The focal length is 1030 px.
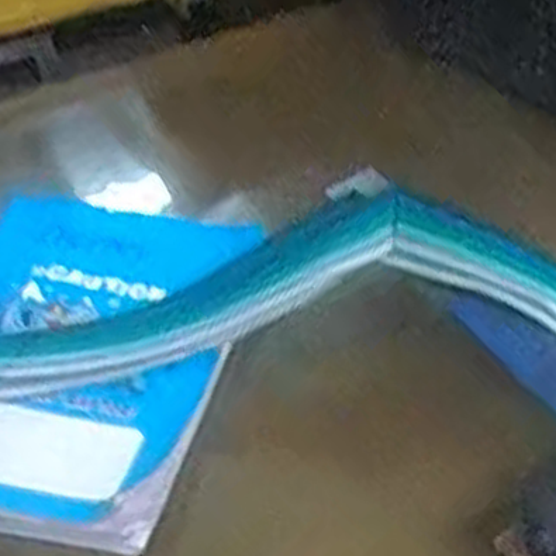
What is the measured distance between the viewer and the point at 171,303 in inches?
21.31

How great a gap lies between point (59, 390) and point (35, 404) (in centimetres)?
1.3

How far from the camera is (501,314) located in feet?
1.504

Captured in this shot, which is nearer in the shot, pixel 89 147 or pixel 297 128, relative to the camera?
pixel 89 147

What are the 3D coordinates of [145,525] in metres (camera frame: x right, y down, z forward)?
(-0.058, 0.109, 0.452)

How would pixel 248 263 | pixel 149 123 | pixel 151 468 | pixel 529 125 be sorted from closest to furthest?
pixel 151 468, pixel 248 263, pixel 529 125, pixel 149 123

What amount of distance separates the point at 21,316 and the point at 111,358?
0.056 meters

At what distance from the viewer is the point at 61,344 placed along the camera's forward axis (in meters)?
0.526

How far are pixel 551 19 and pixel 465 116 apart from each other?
10.5 centimetres

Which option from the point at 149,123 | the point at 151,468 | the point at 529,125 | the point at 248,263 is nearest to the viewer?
the point at 151,468

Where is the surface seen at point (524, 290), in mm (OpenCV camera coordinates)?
(112, 5, 463)

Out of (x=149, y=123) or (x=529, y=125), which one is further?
(x=149, y=123)

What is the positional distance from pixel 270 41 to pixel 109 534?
503 millimetres

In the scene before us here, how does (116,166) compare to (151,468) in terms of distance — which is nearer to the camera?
(151,468)

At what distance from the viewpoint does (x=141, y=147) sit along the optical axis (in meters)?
0.807

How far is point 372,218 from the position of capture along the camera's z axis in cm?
52.9

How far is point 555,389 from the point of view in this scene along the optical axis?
424 millimetres

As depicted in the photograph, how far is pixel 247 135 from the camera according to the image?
85.4 centimetres

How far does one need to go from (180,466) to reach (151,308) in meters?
0.098

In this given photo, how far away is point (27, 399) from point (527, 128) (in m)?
0.405

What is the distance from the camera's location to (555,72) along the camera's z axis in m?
0.701

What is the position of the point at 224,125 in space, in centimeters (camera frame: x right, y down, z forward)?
(-3.9, -11.7, 84.5)

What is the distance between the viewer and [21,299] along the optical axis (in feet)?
1.811
